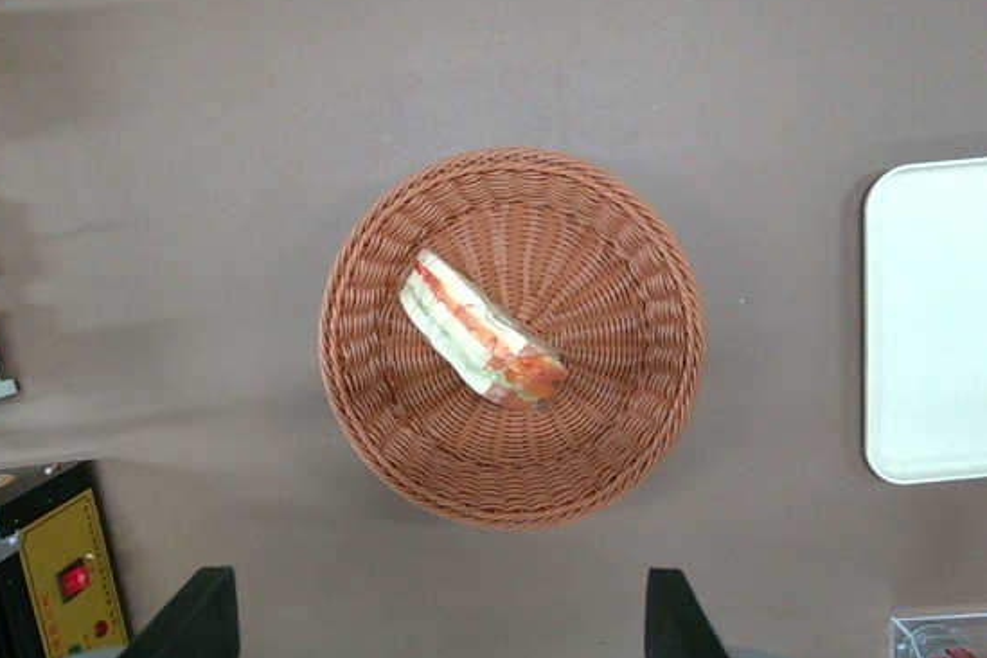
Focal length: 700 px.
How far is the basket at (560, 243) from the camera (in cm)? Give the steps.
True span ≈ 29.1 cm
Edges: (320, 338), (703, 338)
Span in the image = 703 − 320 = 383 px
Depth = focal length × true span / span in the image = 700 × 29.1 / 383 = 53.2 cm
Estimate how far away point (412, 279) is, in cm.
55.2
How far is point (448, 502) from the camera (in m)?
0.554
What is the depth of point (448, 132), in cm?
56.1
